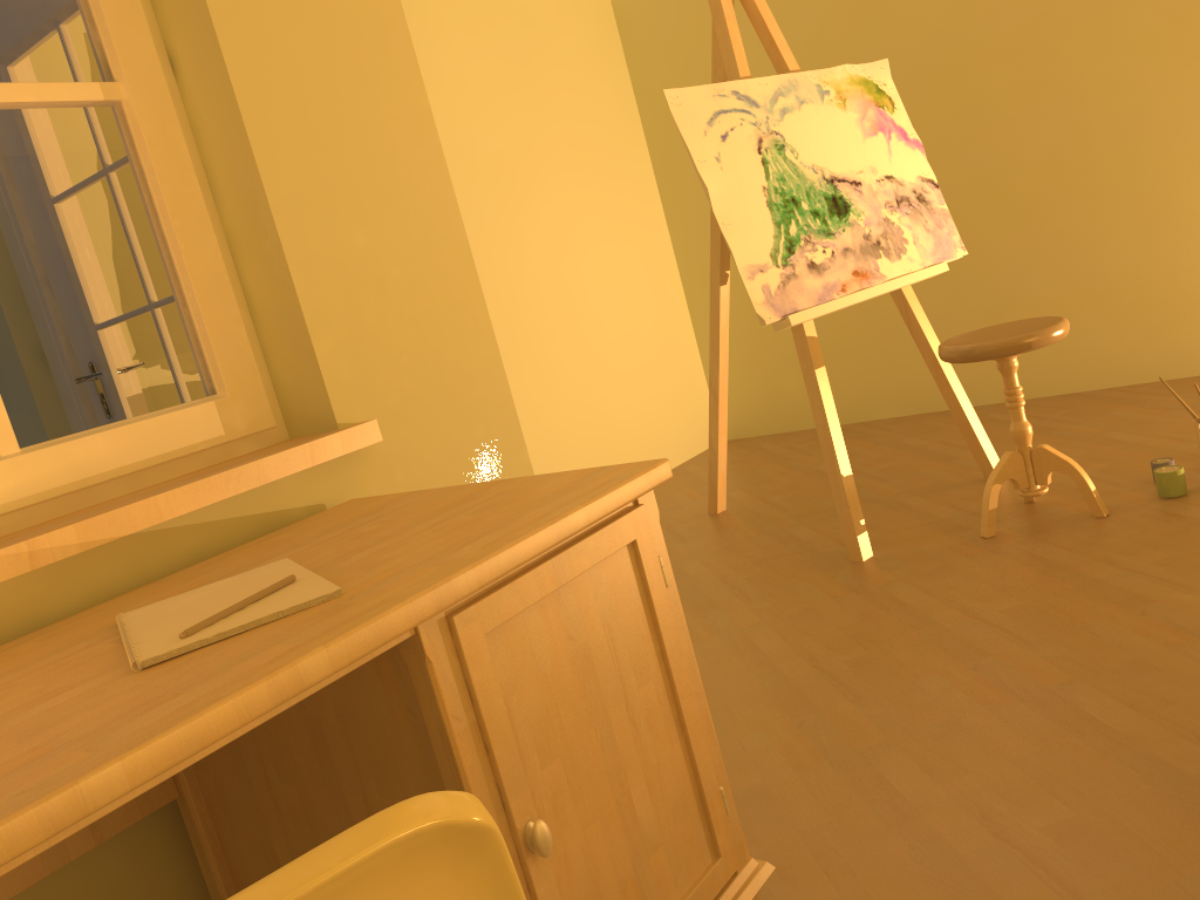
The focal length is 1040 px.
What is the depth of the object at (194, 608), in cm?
119.8
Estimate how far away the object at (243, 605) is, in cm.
113.9
